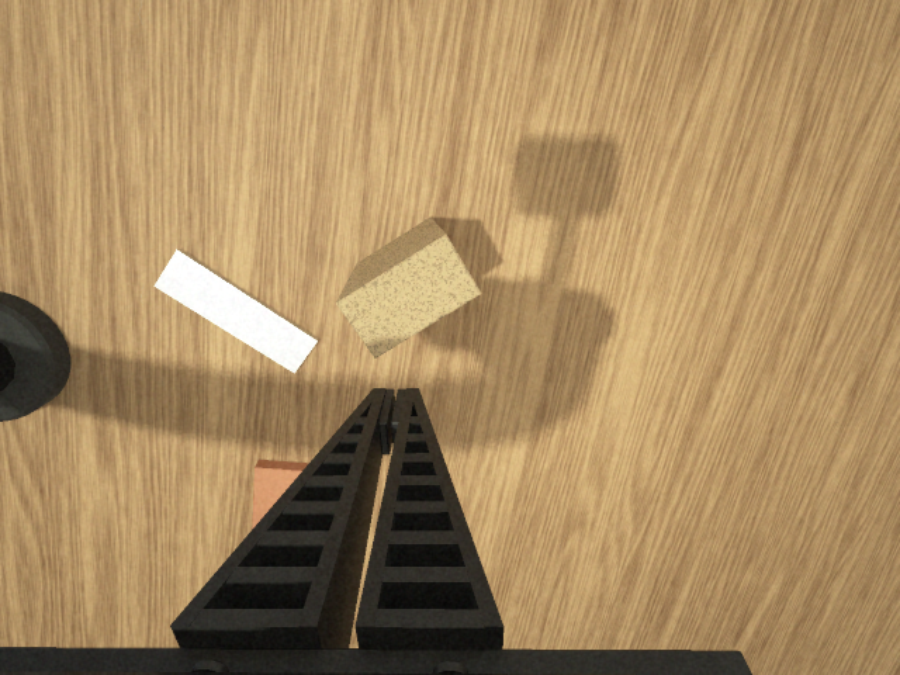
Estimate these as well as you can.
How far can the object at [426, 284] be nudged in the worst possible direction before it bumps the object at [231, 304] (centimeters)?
5.5
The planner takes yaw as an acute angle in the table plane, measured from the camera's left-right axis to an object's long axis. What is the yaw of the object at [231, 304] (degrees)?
38
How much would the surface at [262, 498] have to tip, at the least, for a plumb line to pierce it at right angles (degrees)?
1
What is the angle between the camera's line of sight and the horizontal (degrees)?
72
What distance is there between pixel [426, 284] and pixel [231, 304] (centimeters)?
18.0
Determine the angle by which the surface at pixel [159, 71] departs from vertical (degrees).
90
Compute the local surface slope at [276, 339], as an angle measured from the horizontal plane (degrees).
0
